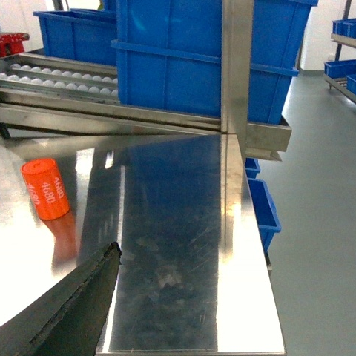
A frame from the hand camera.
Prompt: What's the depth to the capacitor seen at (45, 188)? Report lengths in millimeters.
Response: From the viewpoint of this photo, the capacitor seen at (45, 188) is 424mm away.

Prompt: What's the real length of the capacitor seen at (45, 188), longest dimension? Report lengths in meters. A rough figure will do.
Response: The real-world length of the capacitor seen at (45, 188) comes to approximately 0.09m.

